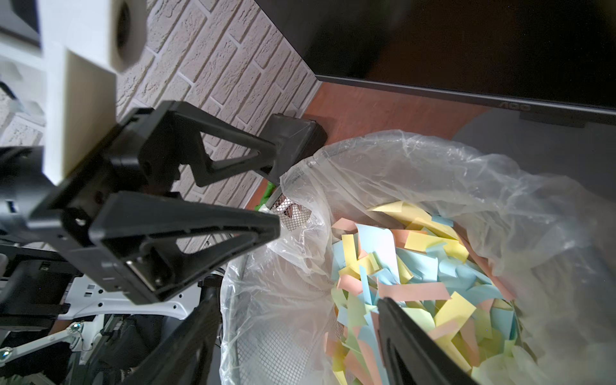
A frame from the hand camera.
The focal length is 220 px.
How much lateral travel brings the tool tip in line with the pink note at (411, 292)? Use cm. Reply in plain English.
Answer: It's 11.4 centimetres to the right.
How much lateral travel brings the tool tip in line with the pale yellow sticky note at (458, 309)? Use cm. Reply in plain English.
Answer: It's 14.6 centimetres to the right.
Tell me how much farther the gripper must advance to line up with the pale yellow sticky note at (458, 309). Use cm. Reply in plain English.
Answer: 6.9 centimetres or so.
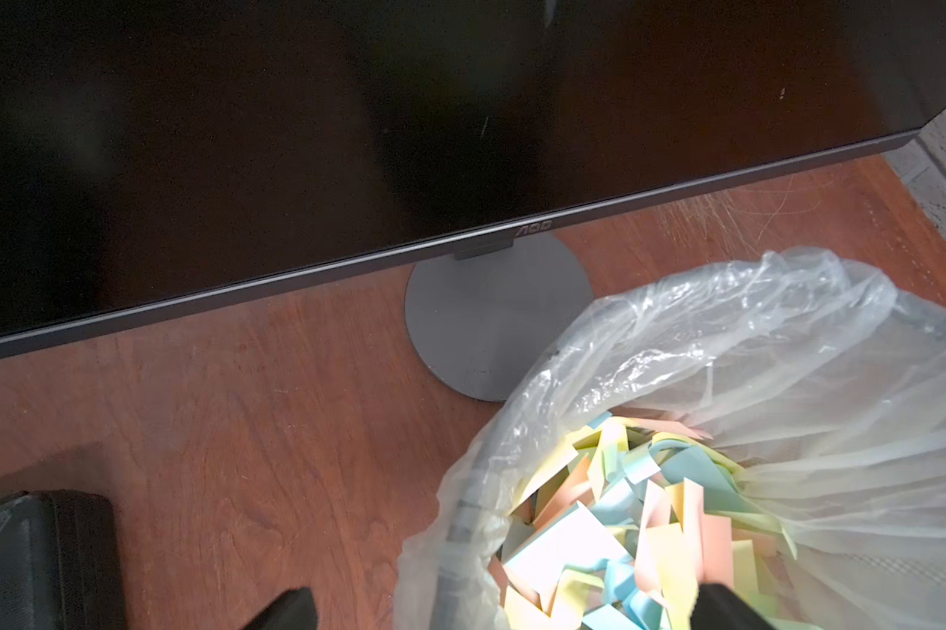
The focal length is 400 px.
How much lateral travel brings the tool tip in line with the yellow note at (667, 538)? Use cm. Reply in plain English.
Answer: It's 8.7 centimetres to the right.
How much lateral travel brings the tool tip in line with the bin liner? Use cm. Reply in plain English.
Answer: It's 19.4 centimetres to the right.
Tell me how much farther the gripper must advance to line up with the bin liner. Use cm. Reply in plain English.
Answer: 9.5 centimetres or so.
